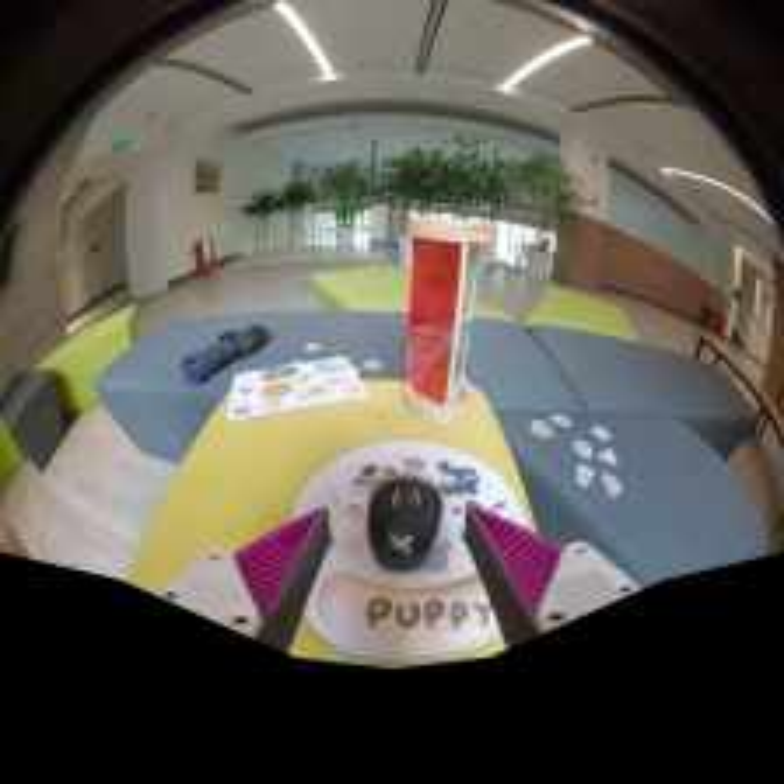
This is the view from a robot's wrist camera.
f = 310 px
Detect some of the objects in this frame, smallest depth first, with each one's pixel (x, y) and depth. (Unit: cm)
1. black computer mouse: [404, 509], 23.1 cm
2. small paper sticker: [614, 488], 33.9 cm
3. small paper sticker: [586, 474], 36.7 cm
4. small paper sticker: [582, 449], 40.9 cm
5. small paper sticker: [540, 428], 45.7 cm
6. lime green ottoman: [558, 306], 112.8 cm
7. lime green ottoman: [344, 288], 115.8 cm
8. framed wall picture: [208, 173], 355.5 cm
9. red fire extinguisher box: [201, 250], 402.0 cm
10. green potted plant: [344, 190], 499.8 cm
11. green potted plant: [299, 194], 501.2 cm
12. green potted plant: [260, 208], 509.3 cm

